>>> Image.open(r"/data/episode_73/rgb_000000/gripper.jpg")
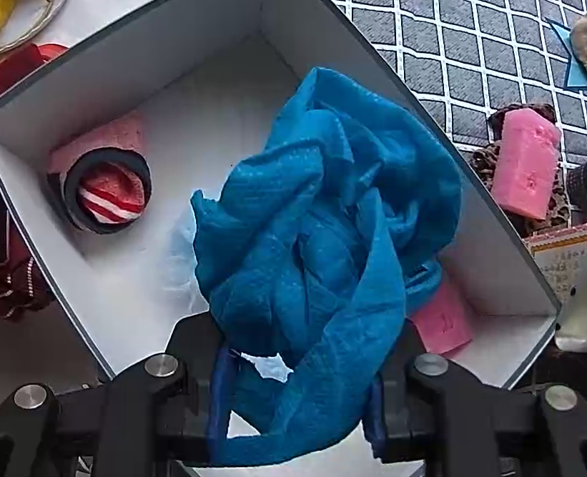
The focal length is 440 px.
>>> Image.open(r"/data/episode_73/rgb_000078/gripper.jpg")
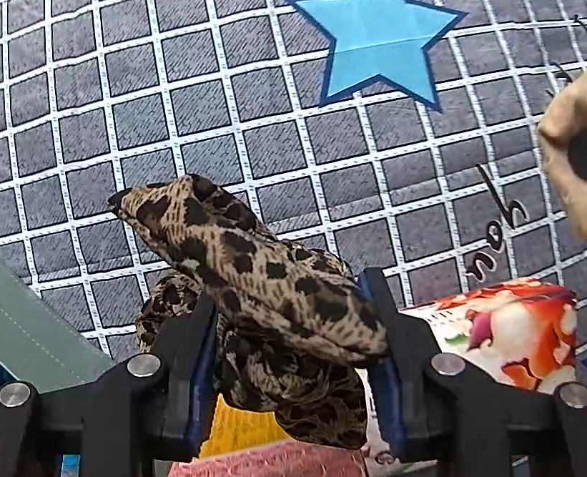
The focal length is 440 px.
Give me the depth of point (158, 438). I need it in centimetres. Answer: Approx. 7.2 centimeters
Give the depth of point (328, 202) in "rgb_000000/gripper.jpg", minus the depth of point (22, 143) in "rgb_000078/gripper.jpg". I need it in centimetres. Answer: -17.9 centimeters
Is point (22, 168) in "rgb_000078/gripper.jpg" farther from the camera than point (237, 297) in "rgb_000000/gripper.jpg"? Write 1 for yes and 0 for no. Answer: 1
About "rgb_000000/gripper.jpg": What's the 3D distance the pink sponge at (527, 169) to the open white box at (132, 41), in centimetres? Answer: Approx. 26.3 centimeters
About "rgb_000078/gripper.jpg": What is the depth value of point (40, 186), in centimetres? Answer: Approx. 27.2 centimeters
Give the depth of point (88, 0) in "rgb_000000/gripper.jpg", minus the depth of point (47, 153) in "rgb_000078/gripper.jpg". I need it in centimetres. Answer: 57.0 centimeters
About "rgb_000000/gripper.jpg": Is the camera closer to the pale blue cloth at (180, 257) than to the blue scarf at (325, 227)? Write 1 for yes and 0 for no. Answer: 0
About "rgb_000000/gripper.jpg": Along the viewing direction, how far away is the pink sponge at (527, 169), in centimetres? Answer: Approx. 26.6 centimeters
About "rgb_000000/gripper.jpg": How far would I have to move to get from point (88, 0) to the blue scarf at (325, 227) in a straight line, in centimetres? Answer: Approx. 104.9 centimeters
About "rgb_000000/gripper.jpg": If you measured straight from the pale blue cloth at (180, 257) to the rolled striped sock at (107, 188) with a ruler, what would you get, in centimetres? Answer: Approx. 6.5 centimeters
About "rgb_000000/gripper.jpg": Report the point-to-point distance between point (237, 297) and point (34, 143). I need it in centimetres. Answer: Approx. 22.0 centimeters
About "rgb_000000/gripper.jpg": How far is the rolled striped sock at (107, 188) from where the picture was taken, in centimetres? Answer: Approx. 24.2 centimeters
